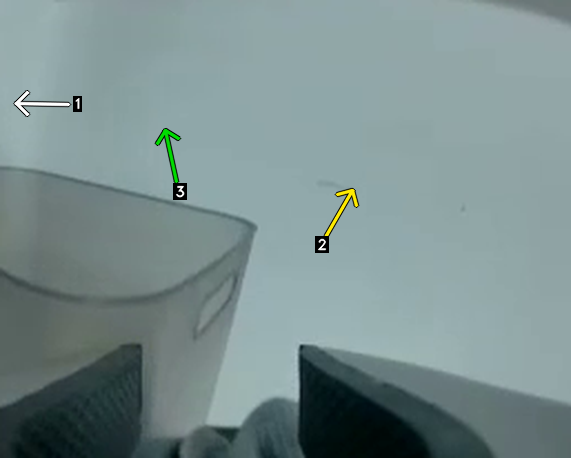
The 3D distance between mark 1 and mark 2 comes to 588 mm.
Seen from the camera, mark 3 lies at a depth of 461 mm.
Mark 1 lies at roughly 452 mm from the camera.
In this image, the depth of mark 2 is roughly 435 mm.
